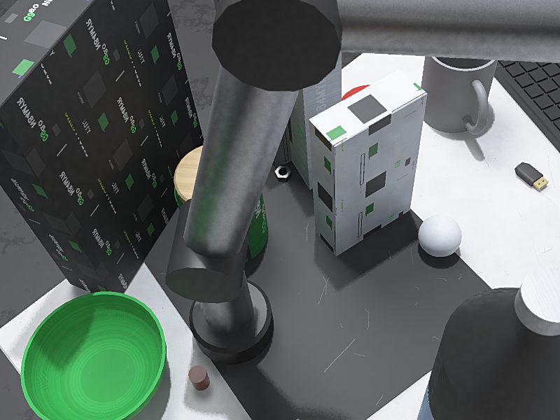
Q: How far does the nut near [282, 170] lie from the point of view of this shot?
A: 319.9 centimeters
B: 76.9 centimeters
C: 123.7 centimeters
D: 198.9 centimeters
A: B
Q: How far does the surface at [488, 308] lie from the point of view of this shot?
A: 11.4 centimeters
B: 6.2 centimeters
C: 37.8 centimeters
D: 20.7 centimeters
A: C
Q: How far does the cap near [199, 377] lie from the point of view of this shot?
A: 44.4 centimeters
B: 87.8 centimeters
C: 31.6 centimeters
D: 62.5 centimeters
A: D
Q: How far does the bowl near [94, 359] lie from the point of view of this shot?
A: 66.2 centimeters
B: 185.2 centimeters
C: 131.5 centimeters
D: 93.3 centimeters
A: A
